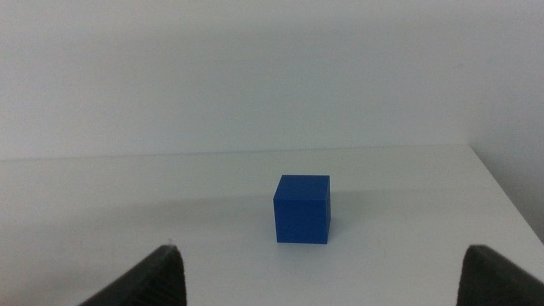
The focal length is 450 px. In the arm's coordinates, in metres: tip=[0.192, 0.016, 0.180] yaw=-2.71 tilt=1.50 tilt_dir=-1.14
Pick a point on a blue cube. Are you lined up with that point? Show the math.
Blue cube: pixel (302, 208)
Going straight down, the gripper lands: below the picture
Gap right in the picture ~ -0.007 m
Gap up in the picture ~ 0.273 m
Picture right, in the arm's axes = (cos(yaw), sin(yaw)) = (cos(-2.71), sin(-2.71)) = (-0.908, -0.418)
Picture up, in the arm's axes = (-sin(yaw), cos(yaw)) = (0.418, -0.908)
Move = gap right * picture right + gap up * picture up = -0.007 * (-0.908, -0.418) + 0.273 * (0.418, -0.908) = (0.120, -0.245) m
Target = tip + move = (0.192, 0.016) + (0.120, -0.245) = (0.312, -0.229) m
Distance to move = sqrt(0.120**2 + (-0.245)**2) = 0.273 m
Lined up (within 0.02 m)? 0.273 >= 0.02, so no
